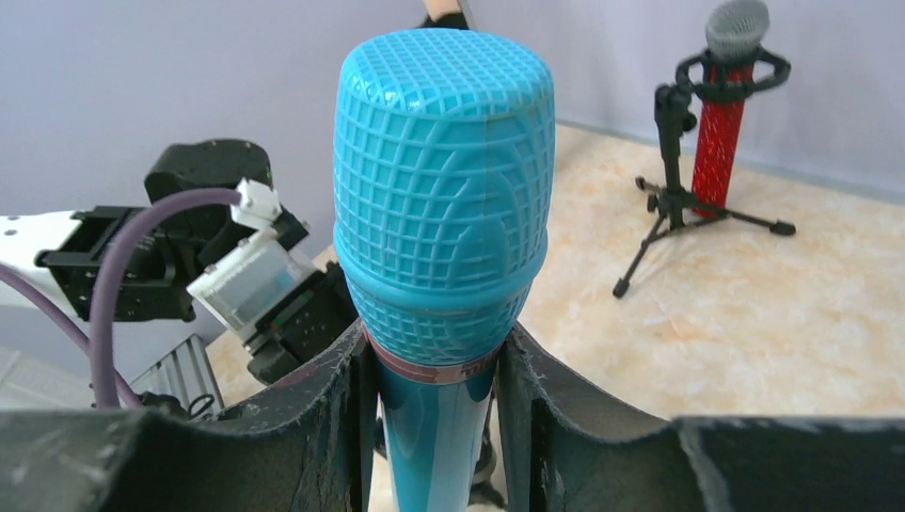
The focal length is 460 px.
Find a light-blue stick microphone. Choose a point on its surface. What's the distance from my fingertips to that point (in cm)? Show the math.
Where the fingertips would meet: pixel (440, 323), depth ≈ 14.9 cm
Light-blue stick microphone: pixel (444, 132), depth ≈ 6.7 cm
Forward = object depth - fingertip depth = 6.7 - 14.9 = -8.2 cm
Right of the fingertips ≈ 0.3 cm
Down from the fingertips ≈ -3.9 cm
Total distance = √(forward² + right² + down²) = √((-8.2)² + 0.3² + (-3.9)²) = 9.1 cm
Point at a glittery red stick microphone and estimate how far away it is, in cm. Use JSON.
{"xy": [746, 24], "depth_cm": 40.7}
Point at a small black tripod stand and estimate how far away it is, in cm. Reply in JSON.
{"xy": [670, 200], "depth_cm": 50.4}
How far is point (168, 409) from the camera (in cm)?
50.4
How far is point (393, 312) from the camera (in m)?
0.090
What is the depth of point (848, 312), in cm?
42.0
